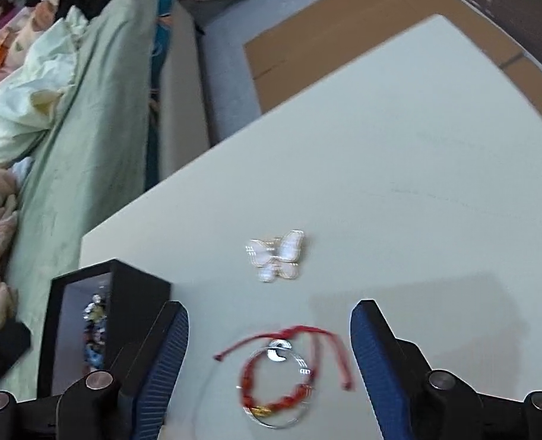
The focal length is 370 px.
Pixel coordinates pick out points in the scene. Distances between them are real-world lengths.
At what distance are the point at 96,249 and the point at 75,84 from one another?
57.7cm

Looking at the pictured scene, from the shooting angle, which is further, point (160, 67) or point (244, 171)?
point (160, 67)

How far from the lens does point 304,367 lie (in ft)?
0.64

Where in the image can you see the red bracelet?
(274, 379)

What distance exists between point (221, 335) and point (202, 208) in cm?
10.8

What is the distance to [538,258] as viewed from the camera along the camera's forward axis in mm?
145

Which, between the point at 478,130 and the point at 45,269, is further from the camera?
the point at 45,269

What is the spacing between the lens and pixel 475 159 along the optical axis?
0.18 meters

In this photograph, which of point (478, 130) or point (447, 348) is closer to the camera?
point (447, 348)

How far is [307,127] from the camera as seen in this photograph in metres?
0.27

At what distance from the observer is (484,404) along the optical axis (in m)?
0.07

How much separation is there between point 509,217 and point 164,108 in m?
0.77

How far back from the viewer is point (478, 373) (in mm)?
143

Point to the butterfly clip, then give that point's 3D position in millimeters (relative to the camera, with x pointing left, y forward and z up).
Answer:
(277,256), at (-4, 233, -23)

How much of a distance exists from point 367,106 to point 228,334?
182 mm

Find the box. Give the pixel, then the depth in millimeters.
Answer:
[108, 302], 225 millimeters

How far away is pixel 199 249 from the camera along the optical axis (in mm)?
280

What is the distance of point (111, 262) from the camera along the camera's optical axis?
239 millimetres

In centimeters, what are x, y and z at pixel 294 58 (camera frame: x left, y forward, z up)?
(-7.3, 103.2, 48.8)

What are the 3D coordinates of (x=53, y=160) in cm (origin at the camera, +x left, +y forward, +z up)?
(40.7, 59.4, 11.2)
